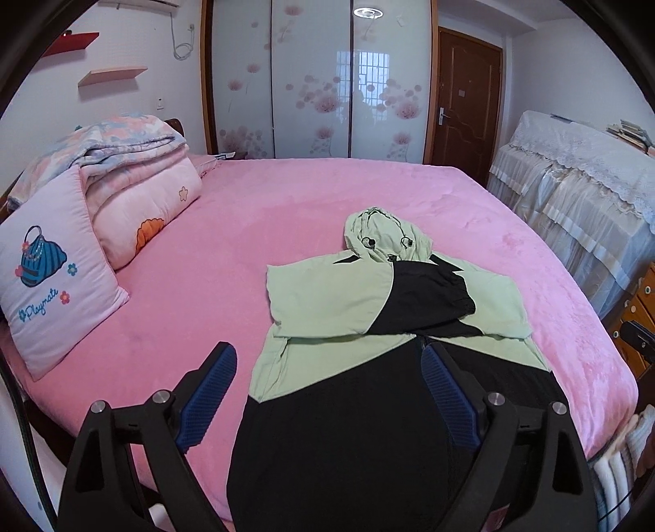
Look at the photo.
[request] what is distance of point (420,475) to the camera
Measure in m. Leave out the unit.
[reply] 0.229
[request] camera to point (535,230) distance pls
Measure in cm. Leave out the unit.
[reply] 112.6
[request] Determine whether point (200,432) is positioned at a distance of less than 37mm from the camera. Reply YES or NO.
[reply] NO.
